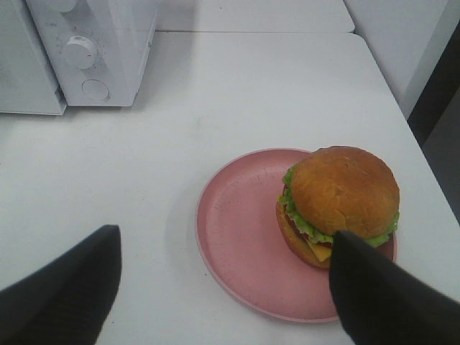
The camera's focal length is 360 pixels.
Assuming x increases rightward, does the dial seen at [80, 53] have a larger x-coordinate than the image's centre pixel?
A. yes
B. no
B. no

To crop away whatever lies beyond the burger, on the side opposite the dial, which edge of the image would you trim, right or left?
A. right
B. left
A. right

In pixel coordinates, is x of the burger minus x of the round door button seen at [95, 89] positive or negative?
A. negative
B. positive
B. positive

If the camera's near clipping plane were pushed steadily outward, which of the burger or the dial would get clipped first?
A. the burger
B. the dial
A. the burger

